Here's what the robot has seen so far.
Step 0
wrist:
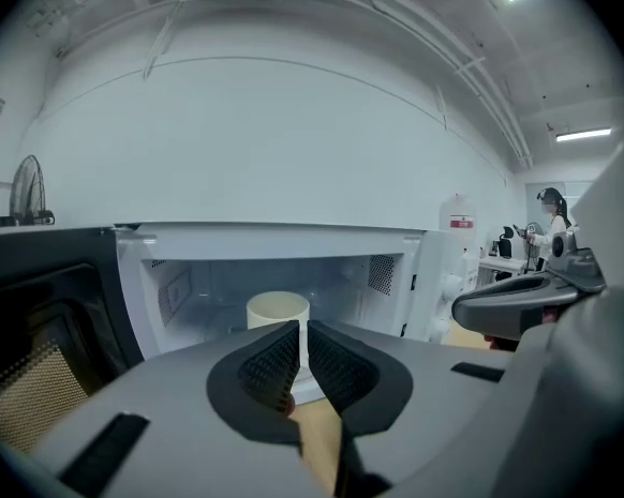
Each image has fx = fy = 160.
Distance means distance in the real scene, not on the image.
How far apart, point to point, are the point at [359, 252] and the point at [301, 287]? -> approximately 280 millimetres
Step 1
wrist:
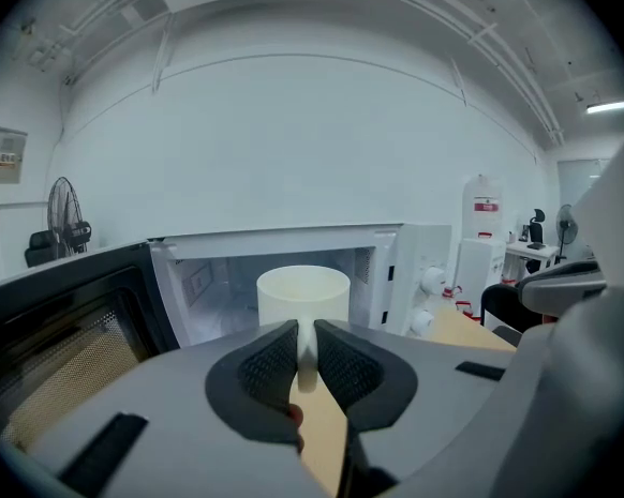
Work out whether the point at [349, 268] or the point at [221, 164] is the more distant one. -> the point at [349, 268]
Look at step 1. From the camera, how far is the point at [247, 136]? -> approximately 147 millimetres
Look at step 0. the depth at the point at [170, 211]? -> approximately 94 millimetres
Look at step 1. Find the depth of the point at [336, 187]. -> approximately 185 millimetres
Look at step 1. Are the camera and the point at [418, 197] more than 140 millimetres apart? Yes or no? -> yes
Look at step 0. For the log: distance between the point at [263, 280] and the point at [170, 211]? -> approximately 309 millimetres
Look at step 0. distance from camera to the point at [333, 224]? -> approximately 144 millimetres
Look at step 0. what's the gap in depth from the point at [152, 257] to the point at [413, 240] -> approximately 102 millimetres
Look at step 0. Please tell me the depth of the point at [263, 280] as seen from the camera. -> approximately 385 millimetres
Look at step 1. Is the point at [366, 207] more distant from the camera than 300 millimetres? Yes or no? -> no
